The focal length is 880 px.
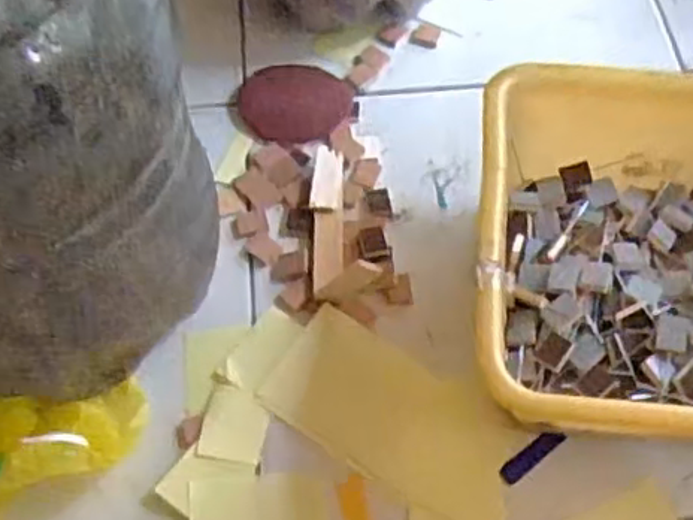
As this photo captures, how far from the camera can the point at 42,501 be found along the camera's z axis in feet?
1.871

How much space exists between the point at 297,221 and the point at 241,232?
46 mm

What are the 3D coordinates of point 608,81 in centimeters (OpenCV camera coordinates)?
(18.9, -12.9, 62.3)

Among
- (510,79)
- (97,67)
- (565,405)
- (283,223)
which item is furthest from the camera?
(283,223)

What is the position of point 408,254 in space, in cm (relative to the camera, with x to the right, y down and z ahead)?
(4.9, -0.4, 68.7)

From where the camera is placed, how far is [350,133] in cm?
74.1

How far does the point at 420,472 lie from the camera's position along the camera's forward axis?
1.925ft

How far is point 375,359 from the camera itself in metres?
0.635

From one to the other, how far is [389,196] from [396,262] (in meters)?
0.060

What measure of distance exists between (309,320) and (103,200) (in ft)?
0.712

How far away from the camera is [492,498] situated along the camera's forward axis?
58.1cm

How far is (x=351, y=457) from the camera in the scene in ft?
1.951

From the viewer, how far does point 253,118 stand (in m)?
0.750

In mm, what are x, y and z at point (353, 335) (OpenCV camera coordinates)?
(5, 56, 646)

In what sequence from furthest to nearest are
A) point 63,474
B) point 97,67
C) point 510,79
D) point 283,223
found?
point 283,223, point 510,79, point 63,474, point 97,67

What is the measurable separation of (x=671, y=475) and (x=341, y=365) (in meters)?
0.242

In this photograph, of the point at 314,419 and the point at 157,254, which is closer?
the point at 157,254

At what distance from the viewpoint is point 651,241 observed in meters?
0.632

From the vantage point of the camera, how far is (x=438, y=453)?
592 mm

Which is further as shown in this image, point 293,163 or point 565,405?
point 293,163

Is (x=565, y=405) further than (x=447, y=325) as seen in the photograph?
No

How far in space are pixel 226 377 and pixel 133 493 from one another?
100mm

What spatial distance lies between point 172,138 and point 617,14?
0.491m
